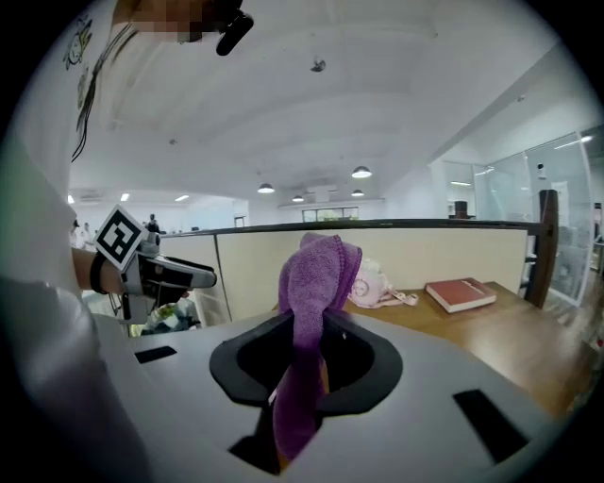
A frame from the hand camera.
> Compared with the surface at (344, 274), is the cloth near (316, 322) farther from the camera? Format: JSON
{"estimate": false}
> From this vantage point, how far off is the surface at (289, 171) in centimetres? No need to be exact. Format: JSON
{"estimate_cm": 529}
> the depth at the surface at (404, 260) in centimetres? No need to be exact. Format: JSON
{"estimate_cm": 50}
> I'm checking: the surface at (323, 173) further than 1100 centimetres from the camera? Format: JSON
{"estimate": false}
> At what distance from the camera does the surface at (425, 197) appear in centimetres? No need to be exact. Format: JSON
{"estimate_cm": 285}
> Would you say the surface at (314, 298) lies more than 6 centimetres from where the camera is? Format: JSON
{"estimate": true}
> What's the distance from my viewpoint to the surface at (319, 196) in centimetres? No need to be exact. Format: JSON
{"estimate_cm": 661}
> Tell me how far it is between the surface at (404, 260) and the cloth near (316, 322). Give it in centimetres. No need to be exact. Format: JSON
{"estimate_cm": 56}
